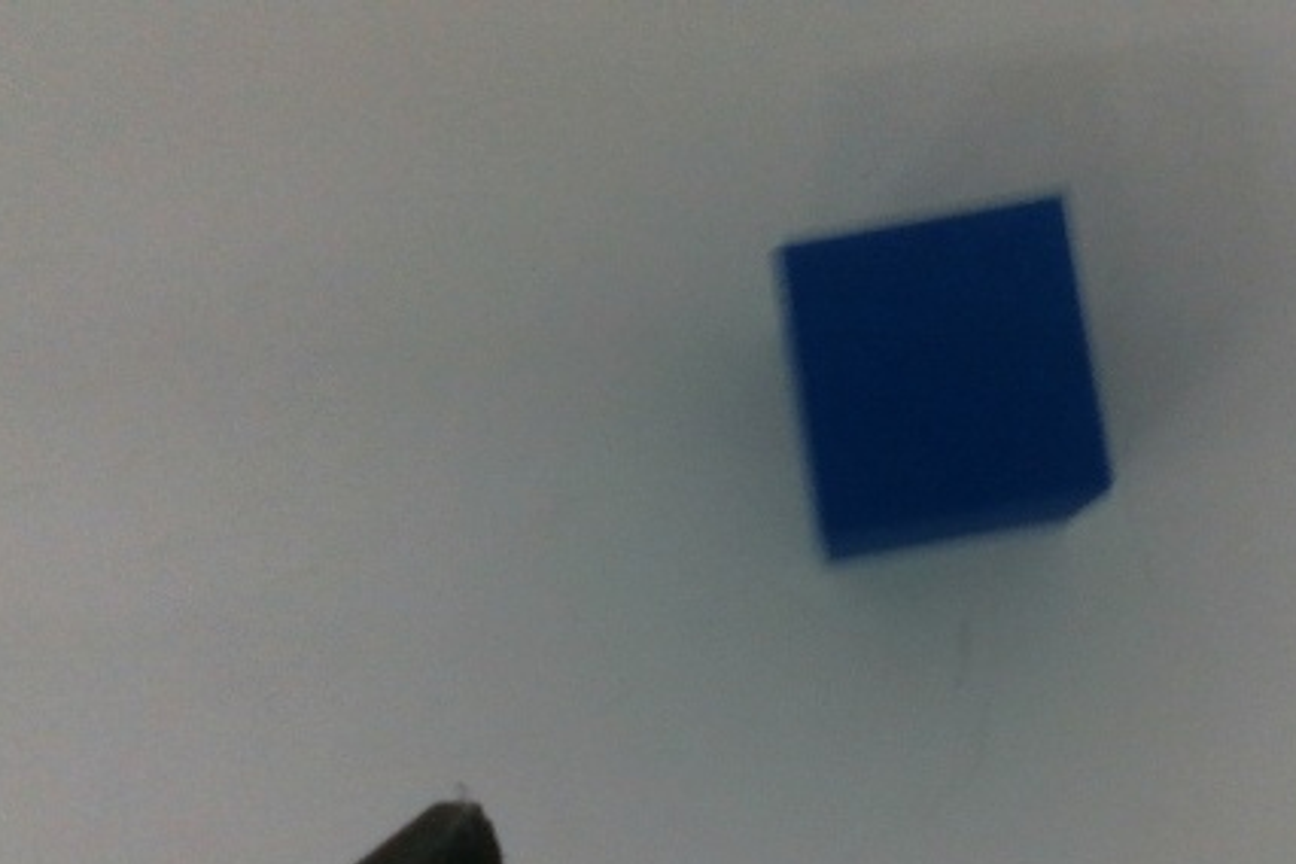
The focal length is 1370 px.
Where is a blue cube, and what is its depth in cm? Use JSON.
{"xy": [953, 436], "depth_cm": 22.1}
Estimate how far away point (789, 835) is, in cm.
26.8
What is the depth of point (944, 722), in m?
0.270
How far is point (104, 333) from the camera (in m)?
0.278
